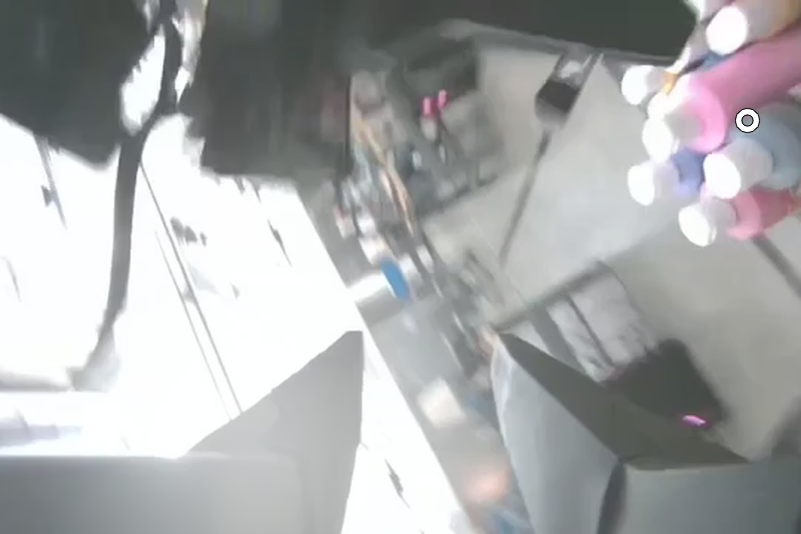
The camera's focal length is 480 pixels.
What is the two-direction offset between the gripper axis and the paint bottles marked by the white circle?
right 196 mm, up 43 mm
